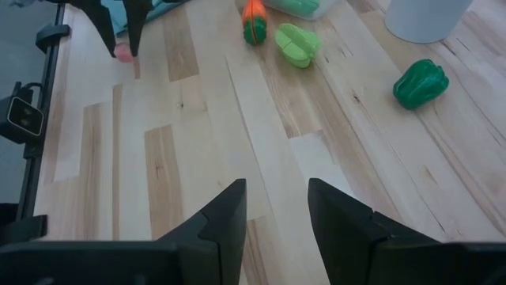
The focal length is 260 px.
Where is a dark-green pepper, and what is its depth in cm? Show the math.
Position in the image: (422, 84)
Edges: (409, 68), (430, 100)
Size in pixels = √((430 − 409)² + (100 − 68)²) = 38 px
Physical size ≈ 4.4 cm
Distance from the camera = focal length × physical size ÷ size in pixels = 260 × 4.4 ÷ 38 = 30.1 cm
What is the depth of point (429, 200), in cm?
26.4
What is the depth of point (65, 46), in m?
0.446
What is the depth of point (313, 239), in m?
0.259
